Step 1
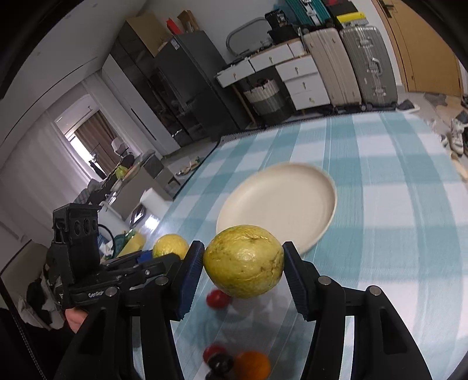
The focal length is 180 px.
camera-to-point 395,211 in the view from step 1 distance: 0.18m
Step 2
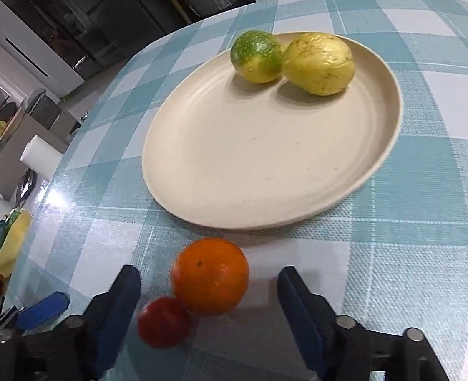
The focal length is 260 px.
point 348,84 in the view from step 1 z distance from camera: 1.20m
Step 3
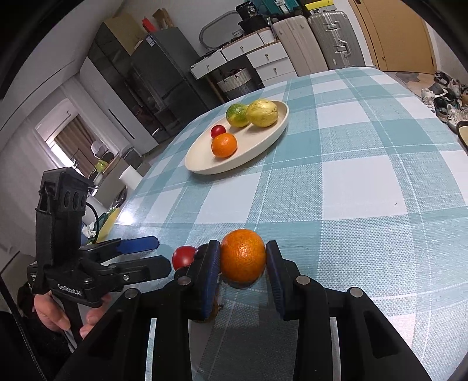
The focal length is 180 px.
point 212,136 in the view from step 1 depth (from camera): 2.40m
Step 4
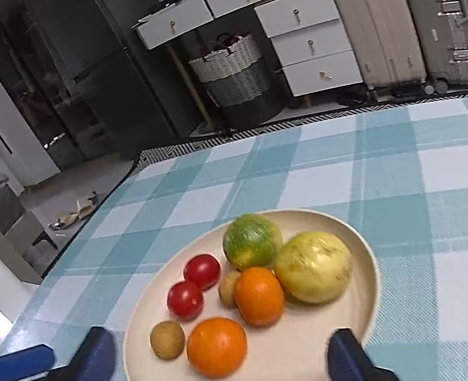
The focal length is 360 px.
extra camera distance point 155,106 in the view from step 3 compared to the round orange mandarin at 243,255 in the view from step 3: 2.12m
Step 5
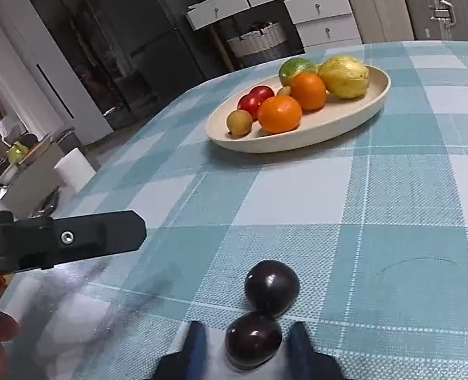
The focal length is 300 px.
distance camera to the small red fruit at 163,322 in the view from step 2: 0.12m
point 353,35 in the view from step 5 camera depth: 1.56m
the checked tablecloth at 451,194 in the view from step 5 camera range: 0.15m
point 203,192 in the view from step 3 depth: 0.25m
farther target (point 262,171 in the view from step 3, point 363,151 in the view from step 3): point 262,171 in the view from step 3
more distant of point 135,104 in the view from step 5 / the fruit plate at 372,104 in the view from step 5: point 135,104 in the view from step 5
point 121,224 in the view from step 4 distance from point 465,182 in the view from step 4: 0.43m
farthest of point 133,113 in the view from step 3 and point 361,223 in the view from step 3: point 133,113 in the view from step 3
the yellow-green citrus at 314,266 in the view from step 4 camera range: 0.23m
